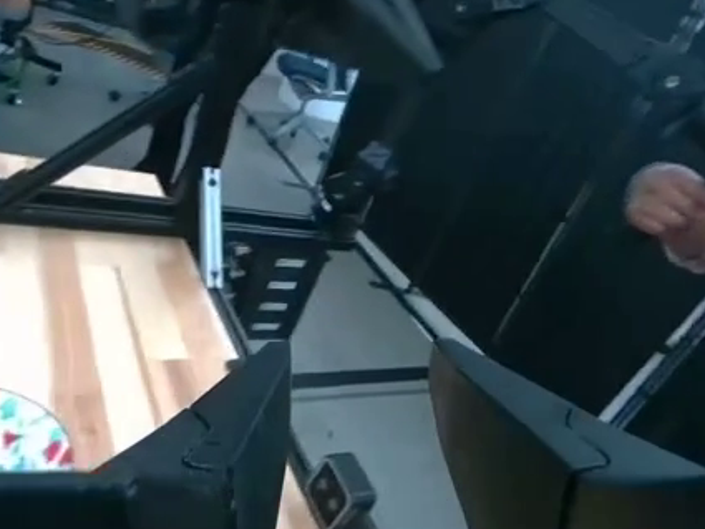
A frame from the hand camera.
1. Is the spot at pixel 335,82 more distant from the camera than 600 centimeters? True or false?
False.
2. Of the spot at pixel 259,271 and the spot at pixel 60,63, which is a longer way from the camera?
The spot at pixel 60,63 is deeper.
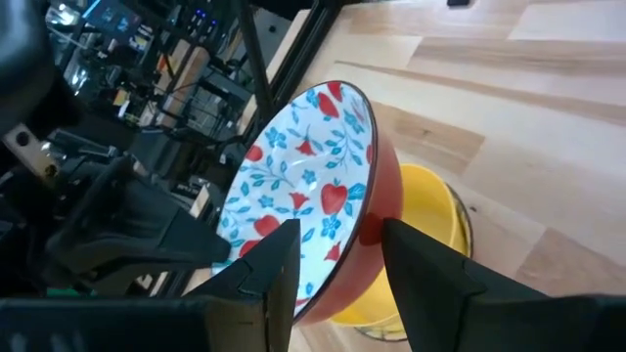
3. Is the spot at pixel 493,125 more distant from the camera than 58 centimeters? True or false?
False.
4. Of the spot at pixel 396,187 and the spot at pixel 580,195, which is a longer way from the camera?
The spot at pixel 580,195 is deeper.
